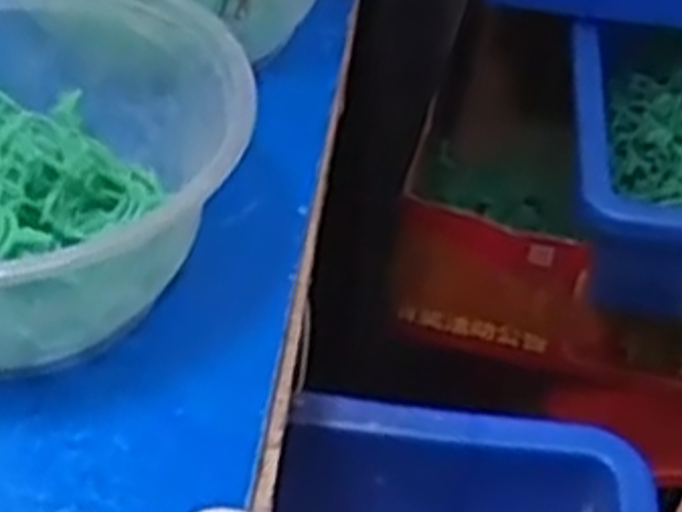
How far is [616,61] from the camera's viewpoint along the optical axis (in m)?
0.755

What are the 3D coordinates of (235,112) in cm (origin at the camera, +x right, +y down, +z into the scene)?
(-2.8, -3.8, 33.8)

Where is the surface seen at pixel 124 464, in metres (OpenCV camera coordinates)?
(-0.054, 0.052, 0.319)

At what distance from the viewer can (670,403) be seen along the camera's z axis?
0.728 metres

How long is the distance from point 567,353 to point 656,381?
52 millimetres

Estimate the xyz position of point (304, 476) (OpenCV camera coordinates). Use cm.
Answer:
(-1.2, 7.4, 43.1)

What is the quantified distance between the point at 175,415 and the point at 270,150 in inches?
4.39

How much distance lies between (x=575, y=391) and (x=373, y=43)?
30.5 centimetres

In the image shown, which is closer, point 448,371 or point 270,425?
point 270,425

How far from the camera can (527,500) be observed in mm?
428

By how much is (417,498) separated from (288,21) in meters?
0.172

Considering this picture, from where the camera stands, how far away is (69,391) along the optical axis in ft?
1.099

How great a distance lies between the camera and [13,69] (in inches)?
15.15

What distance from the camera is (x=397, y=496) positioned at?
435 mm

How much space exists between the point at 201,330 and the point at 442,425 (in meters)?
0.099

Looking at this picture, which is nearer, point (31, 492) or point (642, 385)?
point (31, 492)

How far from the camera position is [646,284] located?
607mm

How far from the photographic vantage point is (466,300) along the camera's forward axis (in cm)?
71.2

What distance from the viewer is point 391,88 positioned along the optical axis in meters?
0.924

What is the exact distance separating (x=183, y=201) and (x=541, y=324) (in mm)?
422

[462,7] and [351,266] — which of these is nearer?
[351,266]

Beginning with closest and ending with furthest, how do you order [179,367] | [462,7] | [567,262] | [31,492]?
[31,492] → [179,367] → [567,262] → [462,7]

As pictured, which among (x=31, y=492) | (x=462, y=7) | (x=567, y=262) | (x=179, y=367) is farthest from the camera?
(x=462, y=7)
